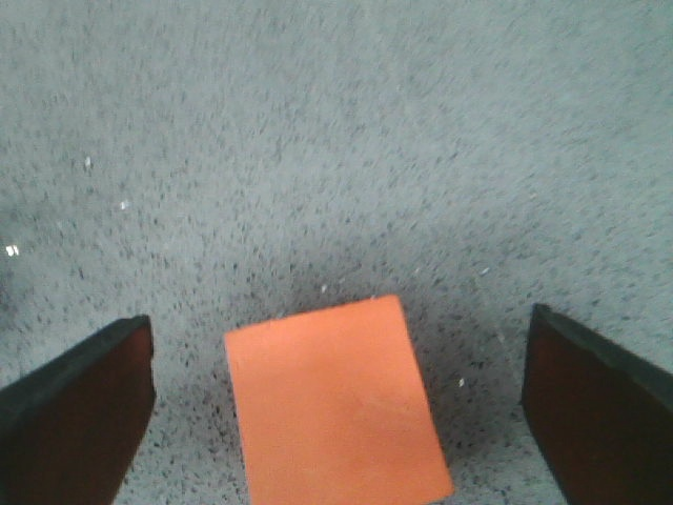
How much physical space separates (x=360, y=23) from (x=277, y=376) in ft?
0.754

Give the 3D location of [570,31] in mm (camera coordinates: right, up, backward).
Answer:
(142, 121, -317)

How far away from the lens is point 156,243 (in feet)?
0.804

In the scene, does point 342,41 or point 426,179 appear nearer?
point 426,179

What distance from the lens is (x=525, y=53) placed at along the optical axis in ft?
1.010

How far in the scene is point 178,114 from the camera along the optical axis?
0.278m

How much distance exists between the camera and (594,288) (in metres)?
0.245

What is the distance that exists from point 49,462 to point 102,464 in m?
0.013

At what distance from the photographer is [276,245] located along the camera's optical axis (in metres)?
0.248

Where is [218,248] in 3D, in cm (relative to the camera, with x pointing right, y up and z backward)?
(-5.7, -0.9, -24.5)

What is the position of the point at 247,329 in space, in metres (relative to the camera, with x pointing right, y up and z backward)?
(-0.029, -0.033, -0.168)

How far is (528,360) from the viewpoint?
98 mm

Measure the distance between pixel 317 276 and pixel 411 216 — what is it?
0.187 ft

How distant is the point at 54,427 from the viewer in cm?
6.8

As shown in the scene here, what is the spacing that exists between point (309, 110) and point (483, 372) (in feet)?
0.526

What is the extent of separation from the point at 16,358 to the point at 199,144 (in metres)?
0.128

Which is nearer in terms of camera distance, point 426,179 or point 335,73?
point 426,179

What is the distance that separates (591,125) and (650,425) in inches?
9.98

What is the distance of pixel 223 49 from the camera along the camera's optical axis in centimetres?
29.9

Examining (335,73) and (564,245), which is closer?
(564,245)

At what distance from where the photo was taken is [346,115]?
0.927 ft

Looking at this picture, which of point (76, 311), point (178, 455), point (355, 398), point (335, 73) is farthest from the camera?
point (335, 73)

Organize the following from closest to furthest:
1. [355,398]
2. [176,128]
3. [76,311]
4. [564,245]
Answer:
[355,398] → [76,311] → [564,245] → [176,128]
